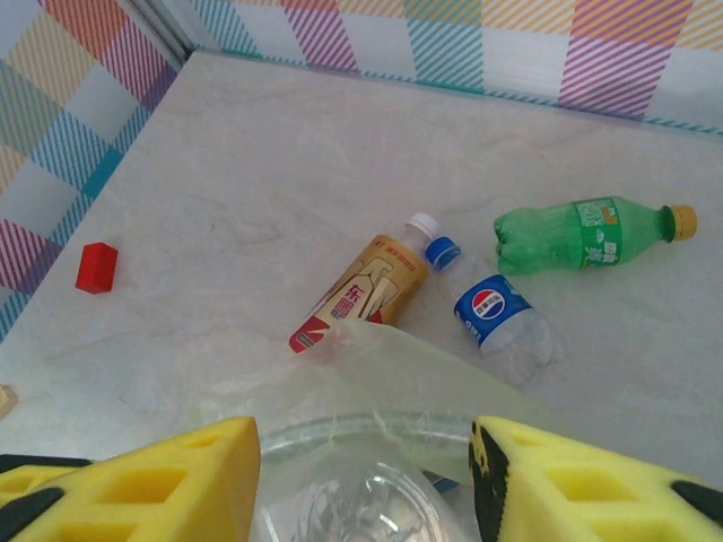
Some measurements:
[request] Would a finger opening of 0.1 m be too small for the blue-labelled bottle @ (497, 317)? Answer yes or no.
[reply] No
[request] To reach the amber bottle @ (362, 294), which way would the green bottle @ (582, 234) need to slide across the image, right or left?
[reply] left
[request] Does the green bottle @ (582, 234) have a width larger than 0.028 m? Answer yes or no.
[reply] Yes
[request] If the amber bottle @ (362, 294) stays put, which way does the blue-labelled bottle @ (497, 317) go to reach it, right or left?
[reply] left
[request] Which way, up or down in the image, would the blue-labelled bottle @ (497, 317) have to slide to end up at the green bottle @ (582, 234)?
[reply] up
